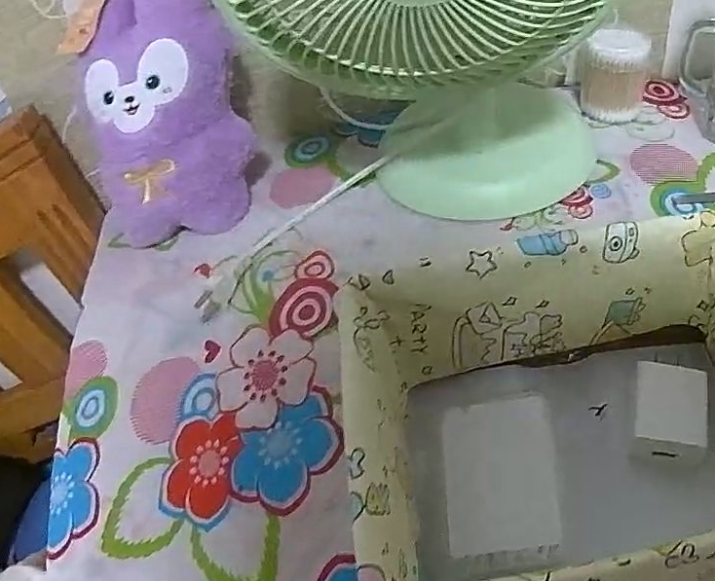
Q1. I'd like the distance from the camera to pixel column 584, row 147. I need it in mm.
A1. 435mm

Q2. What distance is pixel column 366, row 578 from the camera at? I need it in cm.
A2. 18.4cm

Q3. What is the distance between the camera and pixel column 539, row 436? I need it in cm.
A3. 26.0cm

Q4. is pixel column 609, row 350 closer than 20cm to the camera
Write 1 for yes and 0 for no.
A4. 0

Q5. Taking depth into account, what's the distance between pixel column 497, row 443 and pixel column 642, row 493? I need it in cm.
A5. 8.0cm

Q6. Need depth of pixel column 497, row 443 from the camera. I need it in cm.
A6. 26.4cm

